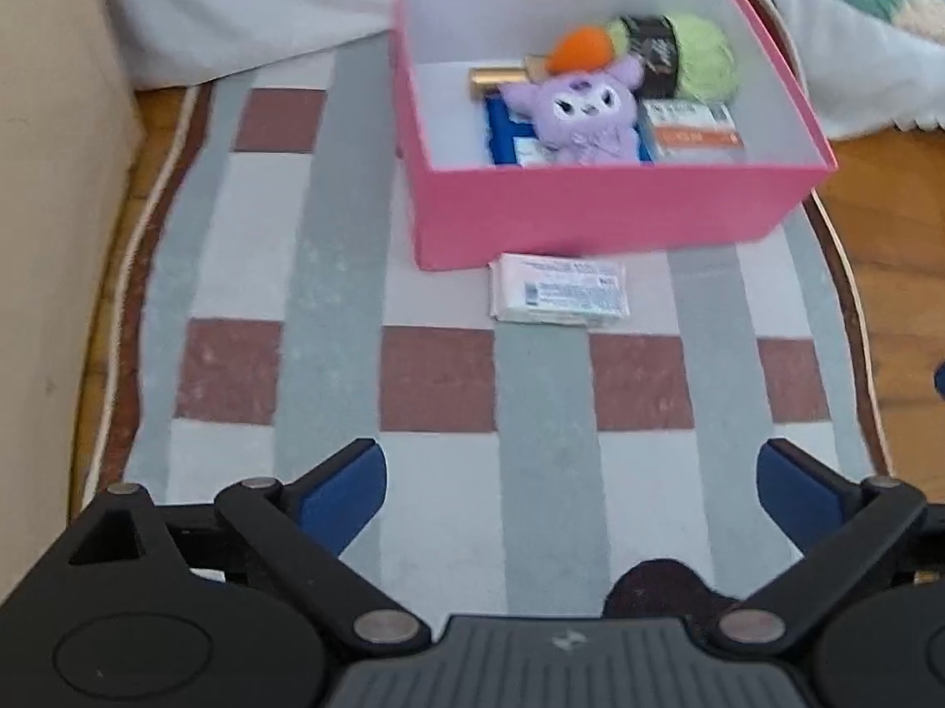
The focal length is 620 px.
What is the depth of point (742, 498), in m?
0.398
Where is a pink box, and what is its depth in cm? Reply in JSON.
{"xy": [464, 11], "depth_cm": 45.4}
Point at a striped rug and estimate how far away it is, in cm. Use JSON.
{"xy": [552, 458], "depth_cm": 37.8}
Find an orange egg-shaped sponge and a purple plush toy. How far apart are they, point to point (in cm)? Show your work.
Orange egg-shaped sponge: pixel (584, 52), depth ≈ 45.3 cm
Purple plush toy: pixel (584, 116), depth ≈ 43.9 cm
Gap in the image plane ≈ 5.7 cm
Depth gap = 45.3 - 43.9 = 1.4 cm
Straight-line distance = sqrt(gap in the image plane^2 + depth gap^2) = sqrt(5.7^2 + 1.4^2) = 5.9 cm
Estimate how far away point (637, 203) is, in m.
0.395
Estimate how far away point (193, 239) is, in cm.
37.6
